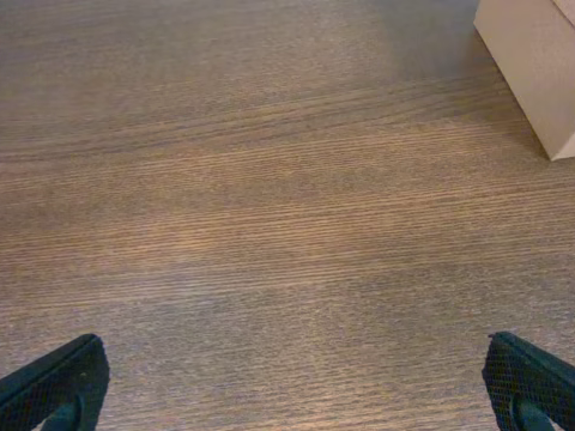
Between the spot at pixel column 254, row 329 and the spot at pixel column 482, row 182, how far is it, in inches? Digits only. 5.9
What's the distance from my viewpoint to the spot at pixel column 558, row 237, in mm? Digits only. 197
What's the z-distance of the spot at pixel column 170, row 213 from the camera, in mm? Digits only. 235
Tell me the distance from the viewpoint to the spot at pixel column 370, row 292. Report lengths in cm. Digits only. 19.6
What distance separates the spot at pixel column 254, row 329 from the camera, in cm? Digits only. 19.4
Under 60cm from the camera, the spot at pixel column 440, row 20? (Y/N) Y.
